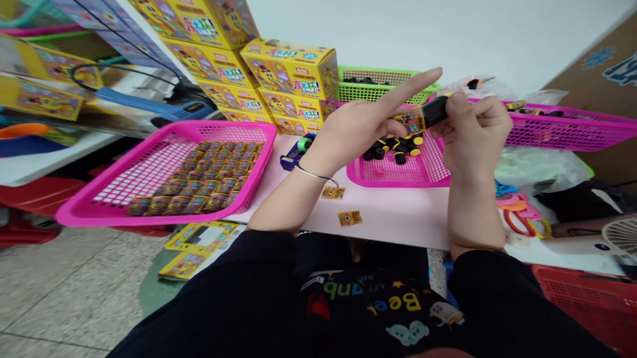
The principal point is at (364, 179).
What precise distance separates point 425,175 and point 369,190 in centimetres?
17.9

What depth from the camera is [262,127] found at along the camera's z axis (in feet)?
1.434

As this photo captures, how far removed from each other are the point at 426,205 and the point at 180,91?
102.6cm

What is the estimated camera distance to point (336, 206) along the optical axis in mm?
382

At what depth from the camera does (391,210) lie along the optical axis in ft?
1.263

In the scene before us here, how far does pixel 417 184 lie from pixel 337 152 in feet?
0.723

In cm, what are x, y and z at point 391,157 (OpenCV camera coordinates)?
(8.4, -9.1, 49.9)

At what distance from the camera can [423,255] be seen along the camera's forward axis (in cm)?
49.2

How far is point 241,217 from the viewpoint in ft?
1.146

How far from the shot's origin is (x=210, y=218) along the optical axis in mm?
269

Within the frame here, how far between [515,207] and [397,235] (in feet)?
1.095

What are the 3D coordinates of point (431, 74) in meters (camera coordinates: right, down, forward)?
(0.049, -0.101, 0.115)

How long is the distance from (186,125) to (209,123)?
0.172ft

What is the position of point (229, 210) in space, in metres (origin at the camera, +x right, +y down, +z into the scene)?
(-0.236, 0.070, 0.275)

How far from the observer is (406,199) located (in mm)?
412

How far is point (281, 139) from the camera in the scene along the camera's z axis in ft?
1.755

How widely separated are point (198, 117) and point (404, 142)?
2.145ft

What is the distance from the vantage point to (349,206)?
0.385 metres
